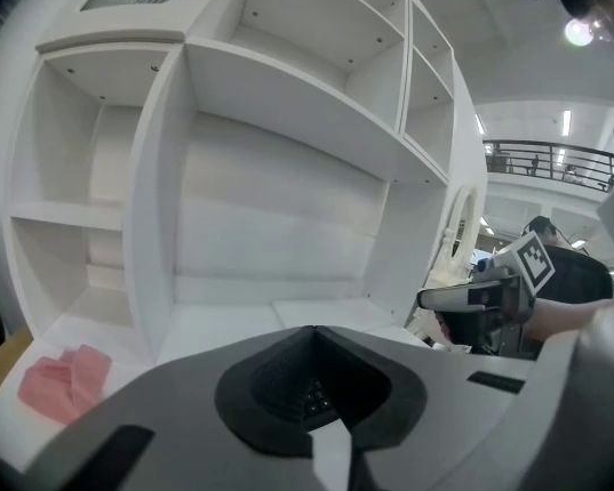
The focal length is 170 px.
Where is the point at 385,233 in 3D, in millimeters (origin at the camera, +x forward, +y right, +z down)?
(626, 303, -46)

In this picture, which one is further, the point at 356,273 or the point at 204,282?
the point at 356,273

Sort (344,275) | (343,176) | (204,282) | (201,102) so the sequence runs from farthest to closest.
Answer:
(344,275)
(343,176)
(204,282)
(201,102)

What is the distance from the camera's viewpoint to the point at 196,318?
0.379 m

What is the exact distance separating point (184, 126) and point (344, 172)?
46.5 centimetres

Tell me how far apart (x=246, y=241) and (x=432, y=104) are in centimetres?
79.6

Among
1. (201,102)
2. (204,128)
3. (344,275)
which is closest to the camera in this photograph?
(201,102)

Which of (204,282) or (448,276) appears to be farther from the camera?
(448,276)

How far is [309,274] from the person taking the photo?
0.587 metres

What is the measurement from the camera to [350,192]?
571 mm

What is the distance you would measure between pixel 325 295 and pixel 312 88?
596mm

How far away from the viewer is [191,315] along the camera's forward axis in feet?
1.249

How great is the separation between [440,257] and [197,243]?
129.8cm

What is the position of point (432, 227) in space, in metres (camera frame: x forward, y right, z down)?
(0.466, 0.394, -0.055)

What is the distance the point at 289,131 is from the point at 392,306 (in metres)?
0.651

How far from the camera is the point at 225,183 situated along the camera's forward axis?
0.409m

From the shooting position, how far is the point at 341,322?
1.599 feet

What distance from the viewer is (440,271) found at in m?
0.960

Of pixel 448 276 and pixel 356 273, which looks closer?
pixel 356 273

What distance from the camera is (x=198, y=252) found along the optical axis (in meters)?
0.423

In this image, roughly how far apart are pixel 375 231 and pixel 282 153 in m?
0.457

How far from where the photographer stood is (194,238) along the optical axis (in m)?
0.411

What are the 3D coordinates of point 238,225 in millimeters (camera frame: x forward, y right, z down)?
(452, -187, -54)
